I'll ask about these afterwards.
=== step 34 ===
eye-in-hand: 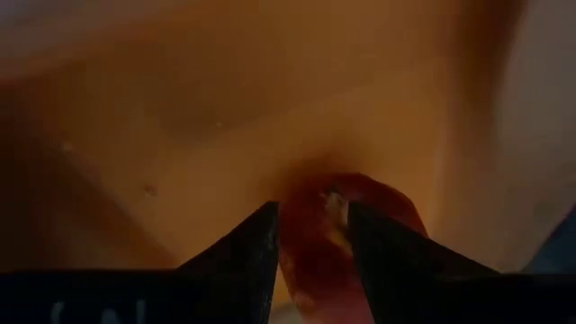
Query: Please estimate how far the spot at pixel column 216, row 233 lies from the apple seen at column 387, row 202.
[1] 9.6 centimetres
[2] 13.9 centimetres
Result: [1] 9.6 centimetres
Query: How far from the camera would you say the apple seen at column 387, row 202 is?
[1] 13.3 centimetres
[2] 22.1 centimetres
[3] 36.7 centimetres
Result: [1] 13.3 centimetres
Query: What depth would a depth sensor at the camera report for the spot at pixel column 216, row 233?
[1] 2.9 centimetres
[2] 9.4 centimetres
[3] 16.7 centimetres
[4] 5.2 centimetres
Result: [3] 16.7 centimetres
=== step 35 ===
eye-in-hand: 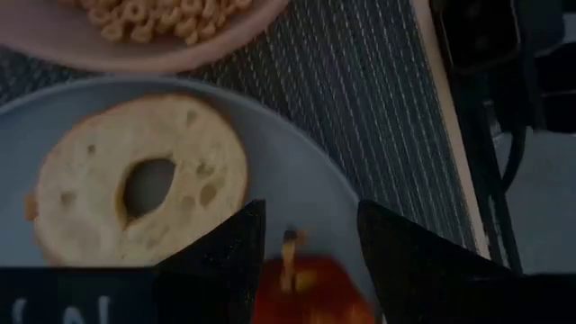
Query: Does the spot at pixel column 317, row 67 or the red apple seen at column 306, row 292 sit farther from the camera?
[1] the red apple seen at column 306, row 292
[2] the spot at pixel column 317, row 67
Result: [2] the spot at pixel column 317, row 67
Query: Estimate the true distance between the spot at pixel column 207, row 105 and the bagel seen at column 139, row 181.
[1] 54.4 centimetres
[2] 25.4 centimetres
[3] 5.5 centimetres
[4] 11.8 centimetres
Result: [3] 5.5 centimetres
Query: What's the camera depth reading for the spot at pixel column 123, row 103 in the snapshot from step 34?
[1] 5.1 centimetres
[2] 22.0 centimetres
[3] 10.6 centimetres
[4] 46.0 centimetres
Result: [3] 10.6 centimetres
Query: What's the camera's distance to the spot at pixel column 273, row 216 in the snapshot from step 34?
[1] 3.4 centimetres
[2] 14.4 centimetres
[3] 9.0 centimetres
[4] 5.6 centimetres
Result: [3] 9.0 centimetres
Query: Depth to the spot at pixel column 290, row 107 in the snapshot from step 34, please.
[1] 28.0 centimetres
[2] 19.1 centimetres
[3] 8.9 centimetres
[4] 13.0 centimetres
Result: [4] 13.0 centimetres
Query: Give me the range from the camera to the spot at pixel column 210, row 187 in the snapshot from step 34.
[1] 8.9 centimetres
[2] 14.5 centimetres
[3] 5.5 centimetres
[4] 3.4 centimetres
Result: [2] 14.5 centimetres
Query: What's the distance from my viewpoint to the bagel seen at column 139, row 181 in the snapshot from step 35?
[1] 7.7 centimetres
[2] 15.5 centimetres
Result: [2] 15.5 centimetres
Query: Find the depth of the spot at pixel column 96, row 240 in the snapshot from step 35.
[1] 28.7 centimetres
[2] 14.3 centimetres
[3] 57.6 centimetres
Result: [2] 14.3 centimetres
